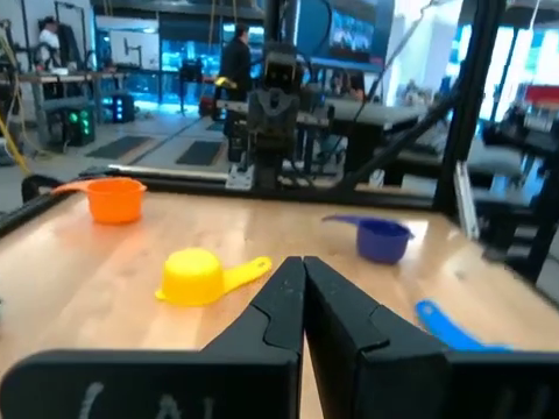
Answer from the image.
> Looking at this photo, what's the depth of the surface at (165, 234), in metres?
0.557 metres.
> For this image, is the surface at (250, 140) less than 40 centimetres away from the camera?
No.
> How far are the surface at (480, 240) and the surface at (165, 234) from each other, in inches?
20.7 inches.
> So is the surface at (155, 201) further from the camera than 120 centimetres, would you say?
No.
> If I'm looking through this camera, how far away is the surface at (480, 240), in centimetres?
65.8 centimetres.
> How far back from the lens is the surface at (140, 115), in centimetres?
547.5 centimetres.
